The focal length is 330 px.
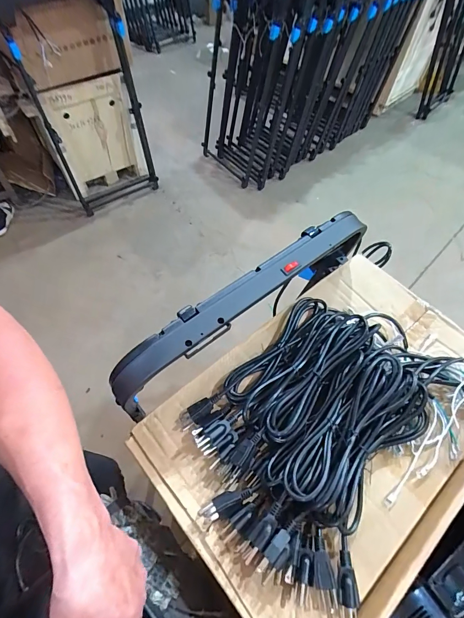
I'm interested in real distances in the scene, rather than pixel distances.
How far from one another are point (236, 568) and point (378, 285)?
501mm

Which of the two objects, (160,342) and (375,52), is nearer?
(160,342)

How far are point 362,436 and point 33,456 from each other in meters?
0.392

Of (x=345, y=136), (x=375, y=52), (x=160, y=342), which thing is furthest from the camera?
(x=345, y=136)

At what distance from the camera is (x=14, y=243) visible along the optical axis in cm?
195.0

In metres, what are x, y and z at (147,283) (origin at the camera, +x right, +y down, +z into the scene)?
(-0.465, -0.141, 1.794)

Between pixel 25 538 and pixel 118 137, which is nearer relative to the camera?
pixel 25 538

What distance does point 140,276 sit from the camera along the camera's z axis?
1.811m

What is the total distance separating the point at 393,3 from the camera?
4.688 feet

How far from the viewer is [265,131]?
2.304 metres

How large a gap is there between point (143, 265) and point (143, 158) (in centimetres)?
83.2

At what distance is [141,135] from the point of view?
2.135 metres

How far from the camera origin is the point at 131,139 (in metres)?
2.107

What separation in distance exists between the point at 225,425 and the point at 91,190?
222.5 cm

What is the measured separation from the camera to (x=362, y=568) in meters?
0.399

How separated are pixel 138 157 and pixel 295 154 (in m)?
1.059

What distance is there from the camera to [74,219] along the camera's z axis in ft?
6.702

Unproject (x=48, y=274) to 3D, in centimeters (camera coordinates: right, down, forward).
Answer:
(-104.0, -19.5, 185.1)

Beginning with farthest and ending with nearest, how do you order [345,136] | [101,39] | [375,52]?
[345,136] > [101,39] > [375,52]

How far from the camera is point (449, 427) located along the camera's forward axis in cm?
47.5

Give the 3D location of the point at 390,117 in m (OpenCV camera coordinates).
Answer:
(1.149, -1.389, 2.365)

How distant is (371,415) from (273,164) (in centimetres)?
206.1

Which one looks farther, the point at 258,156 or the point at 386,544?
the point at 258,156
